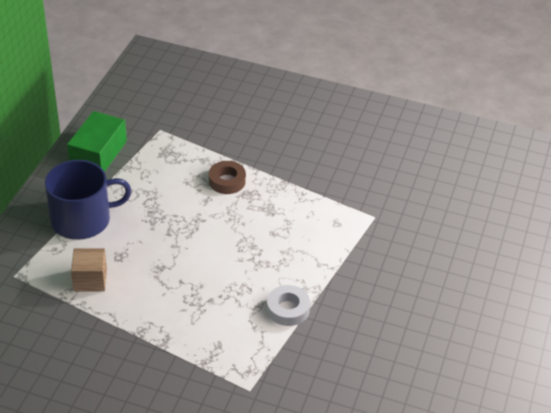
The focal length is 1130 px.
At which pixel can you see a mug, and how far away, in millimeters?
(80, 186), 1778 millimeters

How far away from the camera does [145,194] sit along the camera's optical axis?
5.946 feet

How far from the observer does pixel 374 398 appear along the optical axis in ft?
5.059

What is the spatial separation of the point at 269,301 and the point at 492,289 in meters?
0.337

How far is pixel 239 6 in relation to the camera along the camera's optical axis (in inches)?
135.40

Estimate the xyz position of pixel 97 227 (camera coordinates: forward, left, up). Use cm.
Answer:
(173.5, 27.2, -3.2)

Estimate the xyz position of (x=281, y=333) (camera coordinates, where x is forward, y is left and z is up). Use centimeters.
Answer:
(161.7, -0.8, -18.1)

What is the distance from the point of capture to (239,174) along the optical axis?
1.825 m

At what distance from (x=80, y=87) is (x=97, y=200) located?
1496 millimetres

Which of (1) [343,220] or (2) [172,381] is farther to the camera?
(1) [343,220]

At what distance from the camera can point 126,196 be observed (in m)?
1.754

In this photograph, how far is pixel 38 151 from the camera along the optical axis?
2.307m

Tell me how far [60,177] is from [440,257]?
59.7 cm

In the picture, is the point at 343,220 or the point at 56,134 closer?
the point at 343,220

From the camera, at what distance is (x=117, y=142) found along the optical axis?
73.40 inches

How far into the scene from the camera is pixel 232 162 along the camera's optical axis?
6.052 feet

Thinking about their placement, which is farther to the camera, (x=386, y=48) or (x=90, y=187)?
(x=386, y=48)

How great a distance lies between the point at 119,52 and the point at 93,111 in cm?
141.4
